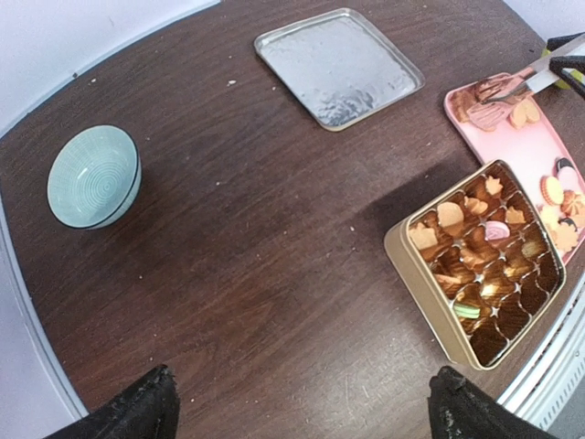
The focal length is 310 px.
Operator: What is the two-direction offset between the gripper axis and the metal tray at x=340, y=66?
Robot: Right by 49 millimetres / up by 133 millimetres.
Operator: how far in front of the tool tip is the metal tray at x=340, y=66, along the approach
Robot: About 373 millimetres.
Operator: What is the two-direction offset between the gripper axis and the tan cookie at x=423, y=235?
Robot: Right by 122 millimetres / down by 42 millimetres.
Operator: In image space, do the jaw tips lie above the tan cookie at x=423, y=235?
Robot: No.
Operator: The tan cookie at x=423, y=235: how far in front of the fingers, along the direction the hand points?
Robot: About 206 millimetres.
